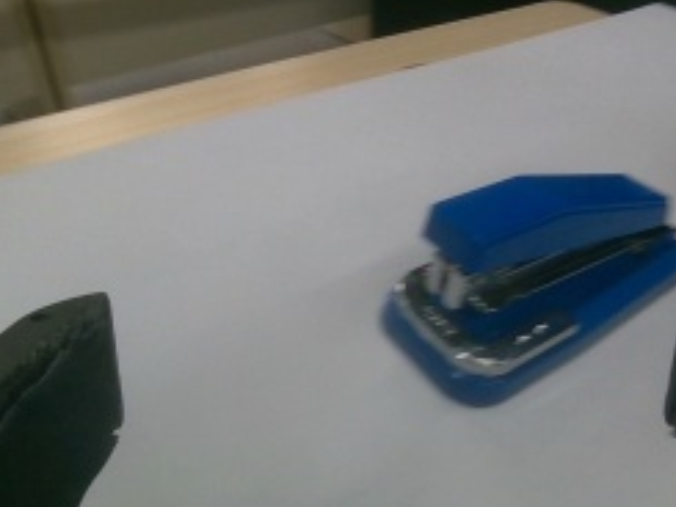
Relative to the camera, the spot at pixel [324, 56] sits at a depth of 48.2cm.
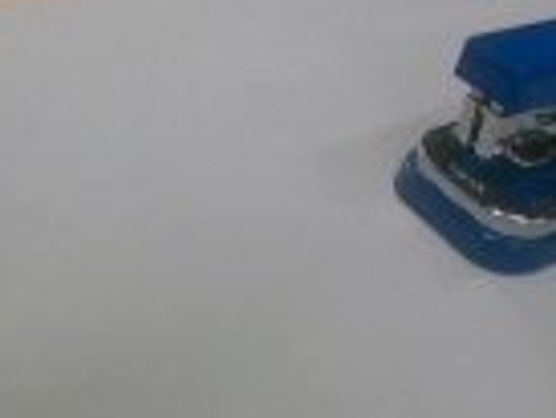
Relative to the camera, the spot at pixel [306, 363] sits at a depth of 22.7cm.
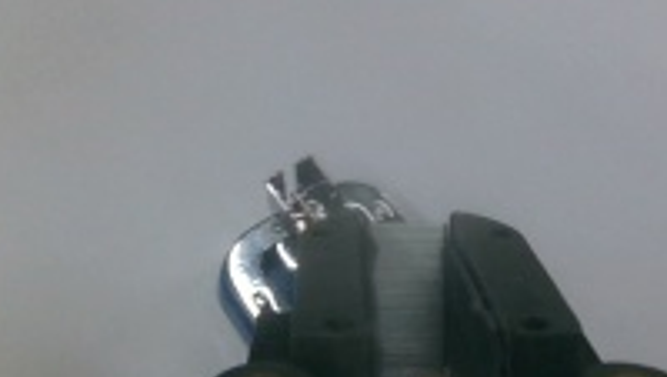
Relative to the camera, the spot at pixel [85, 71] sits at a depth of 27.0cm.
